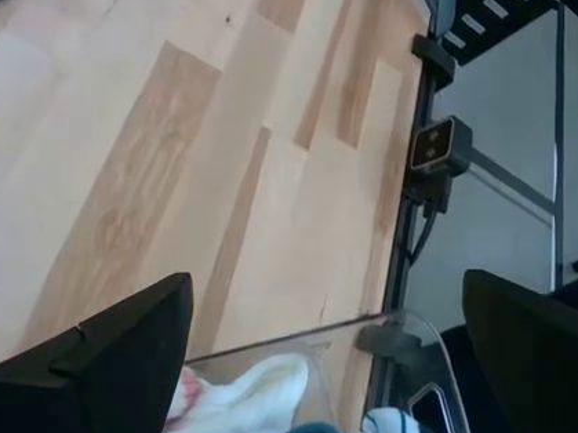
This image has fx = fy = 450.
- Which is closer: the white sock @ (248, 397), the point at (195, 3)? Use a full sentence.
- Depth-wise, of the white sock @ (248, 397) and the point at (195, 3), the nearer is the white sock @ (248, 397).
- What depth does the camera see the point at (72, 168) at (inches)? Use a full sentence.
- The estimated depth of the point at (72, 168) from the camera is 10.8 inches.
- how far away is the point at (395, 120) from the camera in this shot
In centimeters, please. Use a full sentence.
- The camera is separated from the point at (395, 120) by 43.3 centimeters.
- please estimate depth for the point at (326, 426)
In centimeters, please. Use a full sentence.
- The point at (326, 426) appears at a camera distance of 22.3 centimeters.
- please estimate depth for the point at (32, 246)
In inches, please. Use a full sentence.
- The point at (32, 246) appears at a camera distance of 10.0 inches.
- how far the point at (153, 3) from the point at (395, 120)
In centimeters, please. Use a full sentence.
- The vector from the point at (153, 3) to the point at (395, 120) has a length of 23.7 centimeters.
